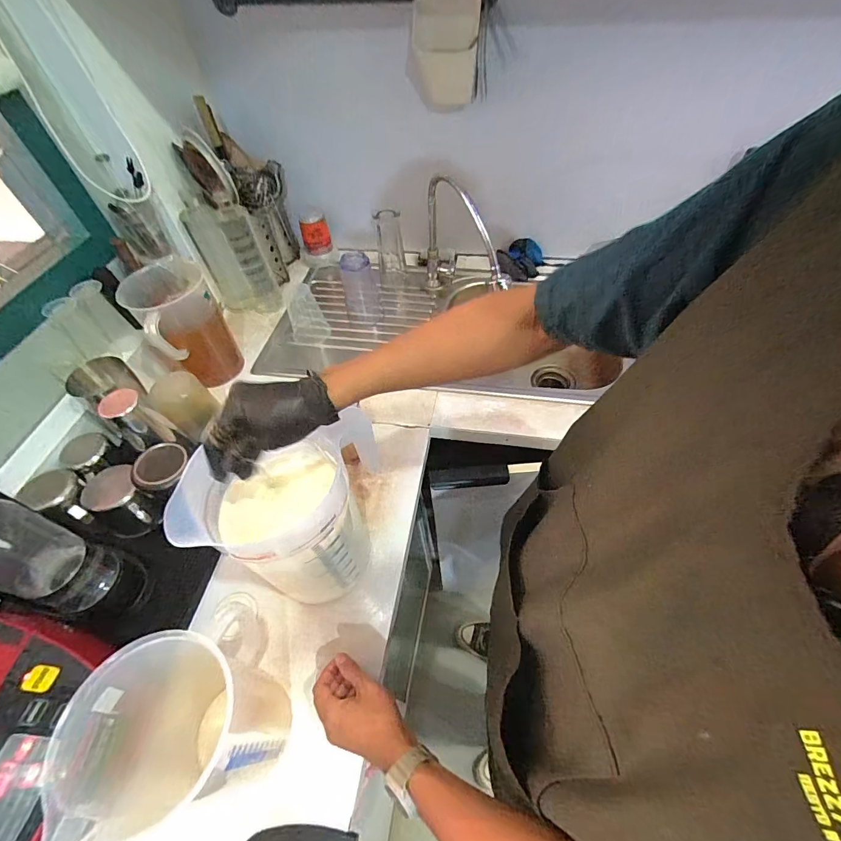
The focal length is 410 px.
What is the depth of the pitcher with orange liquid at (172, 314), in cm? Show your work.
Endpoints: (144, 266), (231, 381)
True size ≈ 29.2 cm
Apparent size = √((231 − 144)² + (381 − 266)²) = 144 px
Depth = focal length × true size ÷ apparent size = 410 × 29.2 ÷ 144 = 83.1 cm
